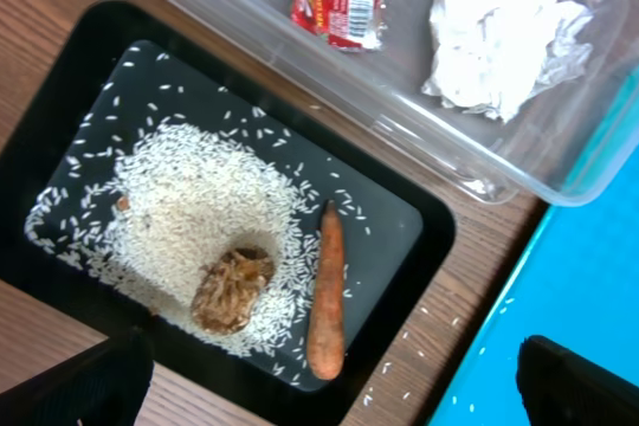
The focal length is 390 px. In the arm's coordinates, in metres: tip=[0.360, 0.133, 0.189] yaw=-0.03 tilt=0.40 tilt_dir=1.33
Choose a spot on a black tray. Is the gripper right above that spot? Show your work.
Black tray: pixel (115, 25)
Going straight down, the gripper lands at: (311, 242)
Error right in the picture ≈ -0.132 m
Error up in the picture ≈ 0.146 m
Picture right, in the arm's axes = (cos(yaw), sin(yaw)) = (cos(-0.03), sin(-0.03)) = (1.000, -0.030)
Picture up, in the arm's axes = (-sin(yaw), cos(yaw)) = (0.030, 1.000)
Move = error right × picture right + error up × picture up = -0.132 × (1.000, -0.030) + 0.146 × (0.030, 1.000) = (-0.128, 0.150) m
Goal = tip + move = (0.360, 0.133) + (-0.128, 0.150) = (0.232, 0.283) m
Distance to move = √((-0.128)² + 0.150²) = 0.197 m
Lined up (within 0.02 m)? 0.197 ≥ 0.02, so no
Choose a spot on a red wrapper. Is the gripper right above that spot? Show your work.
Red wrapper: pixel (341, 19)
Going straight down, the gripper lands at: (311, 242)
Error right in the picture ≈ 0.018 m
Error up in the picture ≈ 0.157 m
Picture right, in the arm's axes = (cos(yaw), sin(yaw)) = (cos(-0.03), sin(-0.03)) = (1.000, -0.030)
Picture up, in the arm's axes = (-sin(yaw), cos(yaw)) = (0.030, 1.000)
Move = error right × picture right + error up × picture up = 0.018 × (1.000, -0.030) + 0.157 × (0.030, 1.000) = (0.023, 0.156) m
Goal = tip + move = (0.360, 0.133) + (0.023, 0.156) = (0.383, 0.289) m
Distance to move = √(0.023² + 0.156²) = 0.158 m
Lined up (within 0.02 m)? 0.158 ≥ 0.02, so no
